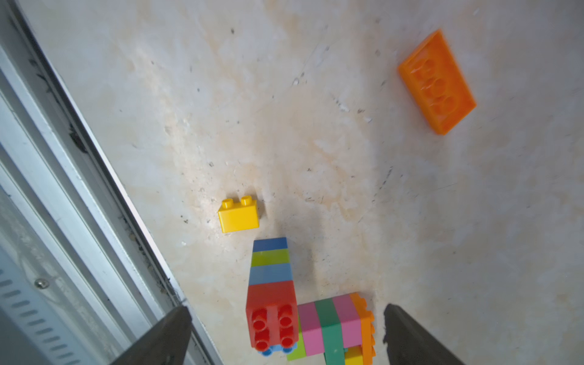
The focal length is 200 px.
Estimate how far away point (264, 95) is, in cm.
15.7
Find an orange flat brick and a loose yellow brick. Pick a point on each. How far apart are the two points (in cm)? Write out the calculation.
Orange flat brick: at (438, 83), depth ≈ 15.3 cm
Loose yellow brick: at (239, 214), depth ≈ 16.9 cm
Gap across the image ≈ 17.9 cm
Depth gap = 16.9 - 15.3 = 1.6 cm
Distance = √(gap across the image² + depth gap²) = √(17.9² + 1.6²) = 18.0 cm
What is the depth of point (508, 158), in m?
0.189
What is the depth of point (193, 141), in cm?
16.2
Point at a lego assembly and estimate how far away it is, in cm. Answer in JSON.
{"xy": [332, 325], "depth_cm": 19.3}
